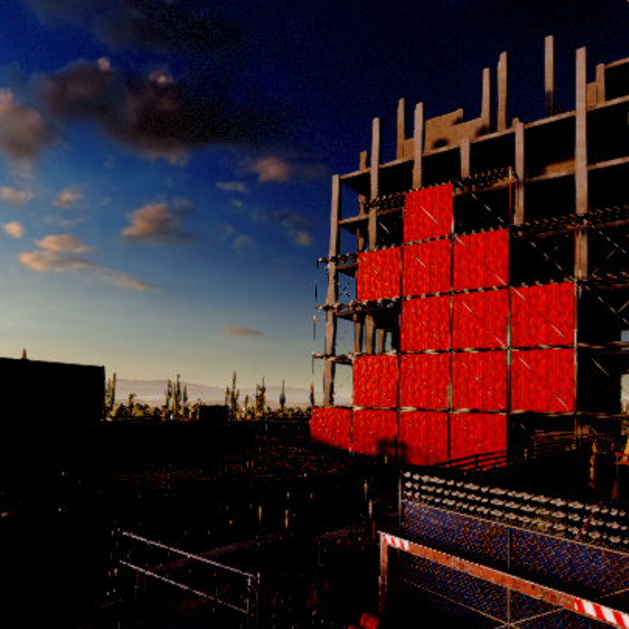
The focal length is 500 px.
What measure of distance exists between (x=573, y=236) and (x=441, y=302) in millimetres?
9635

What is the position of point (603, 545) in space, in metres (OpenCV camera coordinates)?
(2.99, 2.37, 4.55)

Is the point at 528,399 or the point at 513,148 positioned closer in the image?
the point at 528,399

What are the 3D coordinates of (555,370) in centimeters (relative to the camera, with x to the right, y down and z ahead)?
(1459, 330, 2789)

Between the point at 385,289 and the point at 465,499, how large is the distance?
92.1ft

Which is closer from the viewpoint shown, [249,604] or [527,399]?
[249,604]

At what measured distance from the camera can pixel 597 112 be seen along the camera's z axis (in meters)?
31.8

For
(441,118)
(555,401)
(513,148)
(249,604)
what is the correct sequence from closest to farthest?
(249,604), (555,401), (513,148), (441,118)

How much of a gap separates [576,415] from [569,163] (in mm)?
18870

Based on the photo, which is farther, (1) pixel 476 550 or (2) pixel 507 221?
(2) pixel 507 221

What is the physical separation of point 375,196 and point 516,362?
18859 mm

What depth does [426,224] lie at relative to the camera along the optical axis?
3557 centimetres

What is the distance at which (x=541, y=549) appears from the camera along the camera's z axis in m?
5.13

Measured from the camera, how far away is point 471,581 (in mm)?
5872

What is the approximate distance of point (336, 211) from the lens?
4390cm

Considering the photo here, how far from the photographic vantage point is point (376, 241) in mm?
40860

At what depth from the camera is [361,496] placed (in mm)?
26680

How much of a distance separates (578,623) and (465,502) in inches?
190

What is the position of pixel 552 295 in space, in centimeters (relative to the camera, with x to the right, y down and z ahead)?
(1468, -116, 2887)

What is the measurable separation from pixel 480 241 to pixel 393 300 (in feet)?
24.4

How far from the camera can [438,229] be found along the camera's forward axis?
34.8m

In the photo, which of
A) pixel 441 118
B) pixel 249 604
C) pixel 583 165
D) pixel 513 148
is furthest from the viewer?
pixel 441 118

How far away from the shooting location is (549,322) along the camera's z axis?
28.6 m
